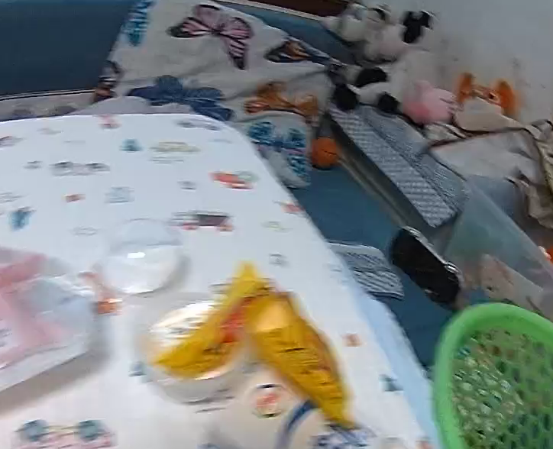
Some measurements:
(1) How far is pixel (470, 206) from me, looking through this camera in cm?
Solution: 86.2
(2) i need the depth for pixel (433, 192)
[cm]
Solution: 103.2
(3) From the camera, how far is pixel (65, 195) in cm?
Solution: 38.2
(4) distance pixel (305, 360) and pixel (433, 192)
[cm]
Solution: 91.9
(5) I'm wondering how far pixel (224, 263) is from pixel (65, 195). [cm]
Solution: 15.6
